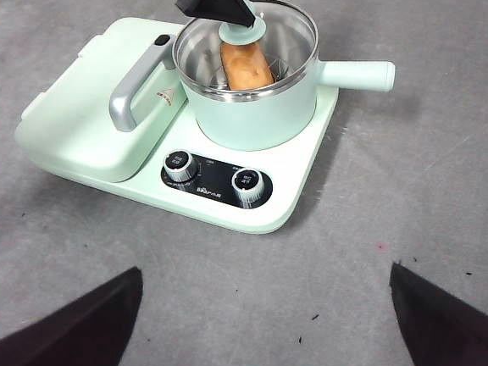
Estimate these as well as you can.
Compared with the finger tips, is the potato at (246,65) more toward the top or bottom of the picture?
top
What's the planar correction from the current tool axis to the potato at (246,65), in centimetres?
2.0 to the left / 4.5 up
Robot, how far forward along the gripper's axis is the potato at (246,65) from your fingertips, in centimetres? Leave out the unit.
32.0
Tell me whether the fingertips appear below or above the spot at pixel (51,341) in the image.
above
